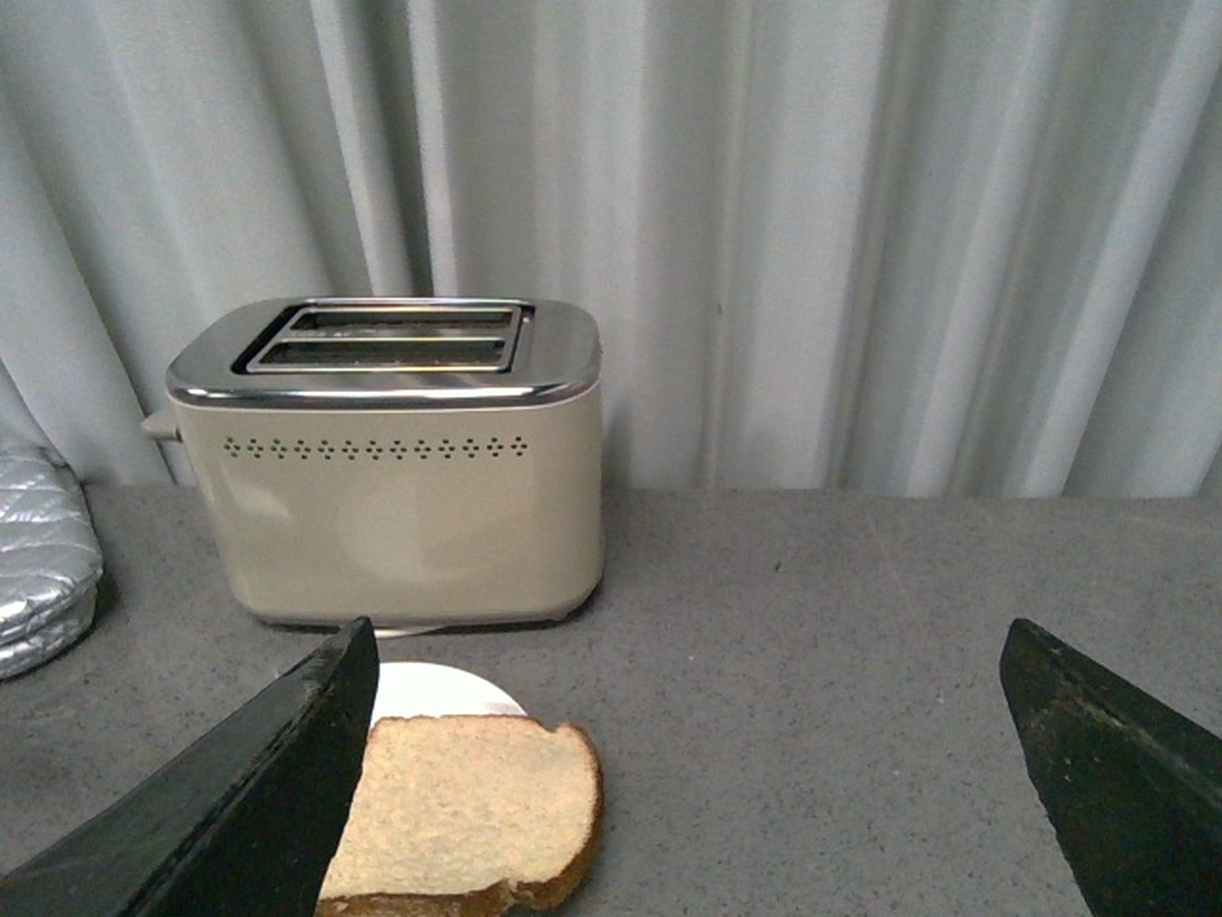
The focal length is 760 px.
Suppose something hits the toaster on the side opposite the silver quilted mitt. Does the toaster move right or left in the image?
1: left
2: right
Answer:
1: left
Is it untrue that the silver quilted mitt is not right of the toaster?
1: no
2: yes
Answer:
1: no
